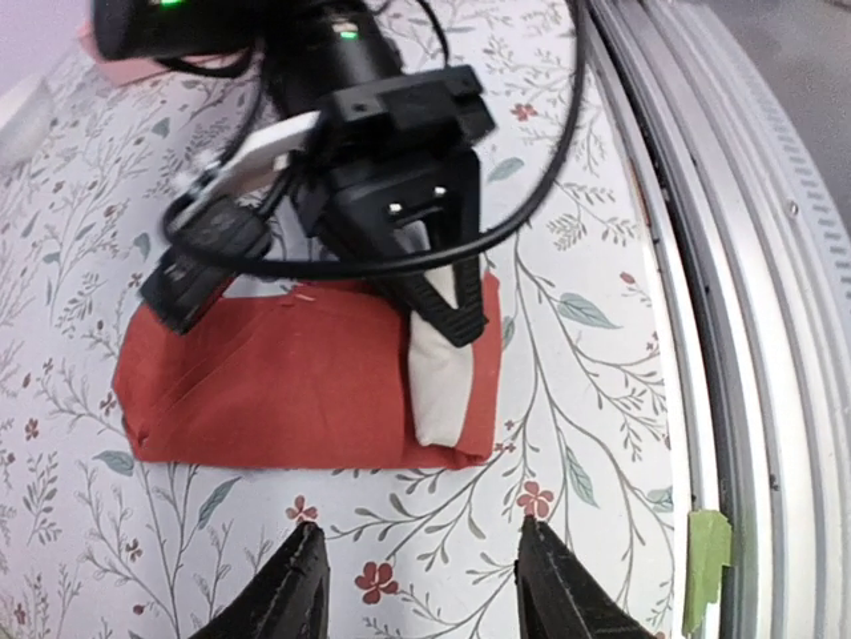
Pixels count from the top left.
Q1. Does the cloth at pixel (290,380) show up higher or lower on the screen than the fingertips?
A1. Higher

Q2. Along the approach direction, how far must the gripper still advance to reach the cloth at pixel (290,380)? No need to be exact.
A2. 10 cm

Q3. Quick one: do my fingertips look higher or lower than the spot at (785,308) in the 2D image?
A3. Lower

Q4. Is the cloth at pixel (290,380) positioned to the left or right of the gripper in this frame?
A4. Left

